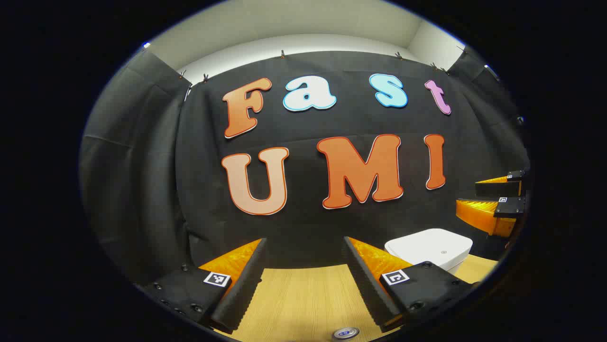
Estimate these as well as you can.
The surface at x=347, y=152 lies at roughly 21.6 inches from the camera.
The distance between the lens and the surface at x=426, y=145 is 20.8 inches.
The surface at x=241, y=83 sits 26.5 inches from the camera.
